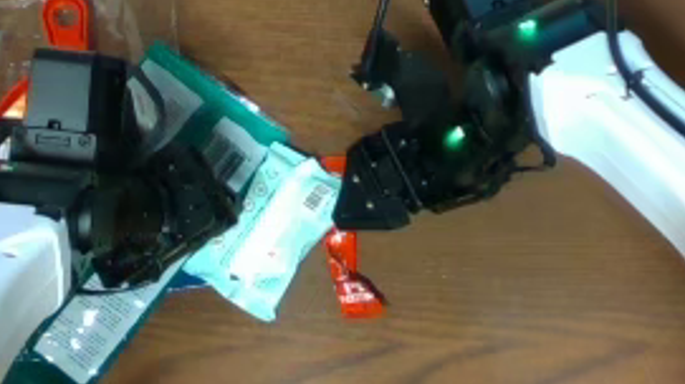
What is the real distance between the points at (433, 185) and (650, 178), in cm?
23.9
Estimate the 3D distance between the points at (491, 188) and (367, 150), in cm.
9.5
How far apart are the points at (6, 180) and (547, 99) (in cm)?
29.6
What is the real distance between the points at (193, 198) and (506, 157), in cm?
21.2
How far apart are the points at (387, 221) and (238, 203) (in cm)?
12.7
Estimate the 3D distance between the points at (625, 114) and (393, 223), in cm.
23.8
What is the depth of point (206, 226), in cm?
77.1
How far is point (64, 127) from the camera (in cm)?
67.3
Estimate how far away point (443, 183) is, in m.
0.793
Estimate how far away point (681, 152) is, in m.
0.553
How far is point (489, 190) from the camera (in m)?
0.827
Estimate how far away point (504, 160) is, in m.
0.770
